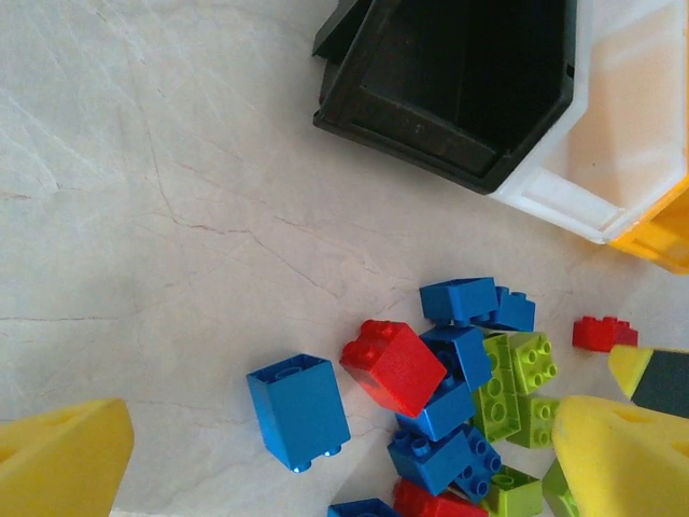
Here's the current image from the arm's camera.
(1) If I'm looking through this camera, how far away is the lone blue brick at pixel (x=299, y=410) (cm)? Tell me briefly.
Solution: Approximately 18.2 centimetres.
(2) Which is farther away in this picture, point (x=479, y=186) or point (x=620, y=456)? Tell me briefly.
Solution: Point (x=479, y=186) is the farther one.
(3) Tell me the distance from the viewpoint to the black bin at pixel (x=453, y=97). Measure in cm. Tell me briefly.
Solution: Around 28.3 centimetres.
(4) I want the one farther from the camera, point (x=375, y=257) or point (x=649, y=94). Tell me briefly.
Solution: My answer is point (x=649, y=94).
(5) Okay, point (x=636, y=369) versus point (x=564, y=64): which one's closer to the camera? Tell me briefly.
Solution: The closer one is point (x=564, y=64).
(6) Determine whether point (x=328, y=274) is positioned at a distance of less than 34 centimetres from the camera. Answer yes or no.
Solution: yes
